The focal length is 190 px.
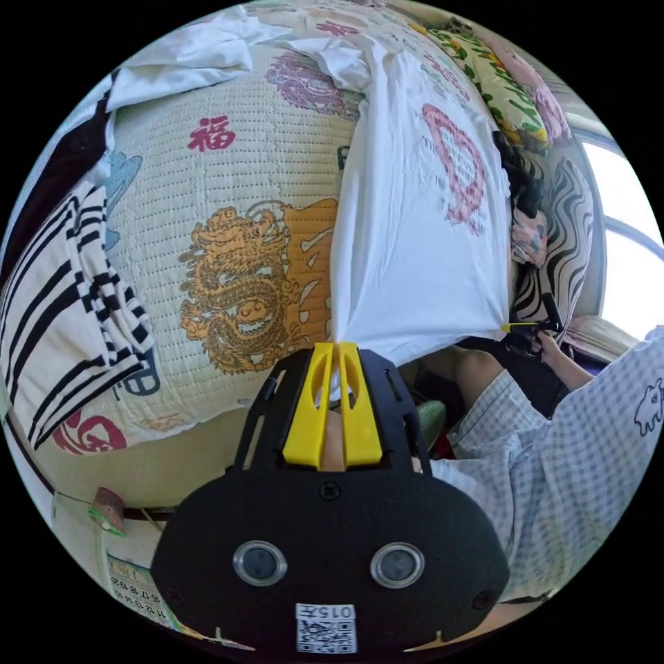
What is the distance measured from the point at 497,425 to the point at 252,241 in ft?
1.736

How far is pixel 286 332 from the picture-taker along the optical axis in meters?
0.191

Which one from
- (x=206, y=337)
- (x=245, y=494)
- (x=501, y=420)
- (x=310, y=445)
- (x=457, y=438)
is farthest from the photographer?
(x=457, y=438)

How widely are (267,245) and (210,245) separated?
5.3 centimetres

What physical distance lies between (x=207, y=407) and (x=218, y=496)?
168mm

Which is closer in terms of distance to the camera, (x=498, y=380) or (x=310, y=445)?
(x=310, y=445)

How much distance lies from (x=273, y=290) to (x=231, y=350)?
69mm

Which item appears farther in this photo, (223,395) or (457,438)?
(457,438)

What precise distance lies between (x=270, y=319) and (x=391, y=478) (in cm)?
16.5

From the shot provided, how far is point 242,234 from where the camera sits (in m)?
0.149

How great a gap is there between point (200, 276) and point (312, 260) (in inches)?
4.26

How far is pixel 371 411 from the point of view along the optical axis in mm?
77

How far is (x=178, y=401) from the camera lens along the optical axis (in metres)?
0.153

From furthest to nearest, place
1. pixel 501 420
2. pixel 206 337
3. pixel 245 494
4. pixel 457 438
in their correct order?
1. pixel 457 438
2. pixel 501 420
3. pixel 206 337
4. pixel 245 494

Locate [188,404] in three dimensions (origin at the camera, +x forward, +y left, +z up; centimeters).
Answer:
(16.0, 15.3, -6.7)

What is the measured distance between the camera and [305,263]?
181 millimetres

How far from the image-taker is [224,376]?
0.171 m

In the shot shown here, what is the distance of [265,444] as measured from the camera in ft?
0.206

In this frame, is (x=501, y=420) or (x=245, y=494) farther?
(x=501, y=420)

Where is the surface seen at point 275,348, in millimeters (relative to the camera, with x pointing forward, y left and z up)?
(190, 61, -8)

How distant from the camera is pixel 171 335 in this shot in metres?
0.138

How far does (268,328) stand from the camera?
18.1 centimetres

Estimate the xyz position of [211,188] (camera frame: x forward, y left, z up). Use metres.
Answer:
(0.122, 0.113, 0.137)
